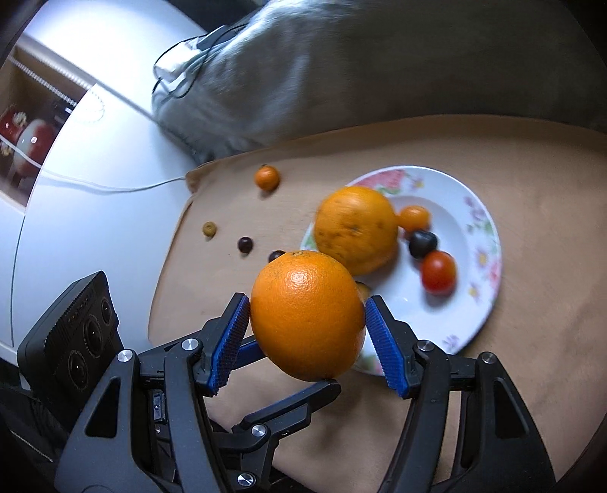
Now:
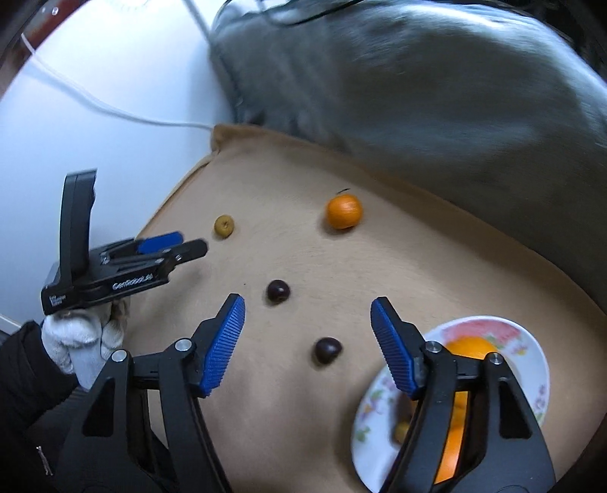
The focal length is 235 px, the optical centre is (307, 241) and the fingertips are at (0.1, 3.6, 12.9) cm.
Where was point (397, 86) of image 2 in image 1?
[246, 92]
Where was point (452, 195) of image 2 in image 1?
[319, 126]
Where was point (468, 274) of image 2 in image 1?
[358, 165]
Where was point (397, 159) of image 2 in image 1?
[276, 128]
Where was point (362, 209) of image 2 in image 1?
[276, 170]
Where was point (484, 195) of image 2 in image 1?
[326, 110]
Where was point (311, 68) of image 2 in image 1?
[210, 109]
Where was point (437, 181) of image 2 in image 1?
[302, 124]
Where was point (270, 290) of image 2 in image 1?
[240, 245]
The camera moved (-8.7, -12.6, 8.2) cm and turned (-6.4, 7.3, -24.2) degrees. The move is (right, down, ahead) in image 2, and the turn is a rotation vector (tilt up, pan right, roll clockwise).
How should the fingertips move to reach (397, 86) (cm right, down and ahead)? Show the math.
In image 1: (246, 92)
Lens distortion: too large to triangulate
Depth by eye: about 14.3 cm
Right of the camera: about 6.9 cm
Down from the camera: about -12.0 cm
From the fingertips = (right, down, depth) - fingertips = (6.9, -12.0, 14.3) - (0.1, 3.6, 12.9) = (6.8, -15.6, 1.4) cm
If I closed now, would that point be between the fingertips? no
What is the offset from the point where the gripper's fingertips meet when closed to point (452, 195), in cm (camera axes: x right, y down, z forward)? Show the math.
In image 1: (319, 126)
Lens distortion: too large to triangulate
Depth by eye: about 18.9 cm
Right of the camera: about 13.7 cm
Down from the camera: about -4.3 cm
From the fingertips = (right, down, depth) - fingertips = (13.7, -4.3, 18.9) - (0.1, 3.6, 12.9) = (13.6, -7.9, 6.0) cm
If I closed now, would that point be between the fingertips? no
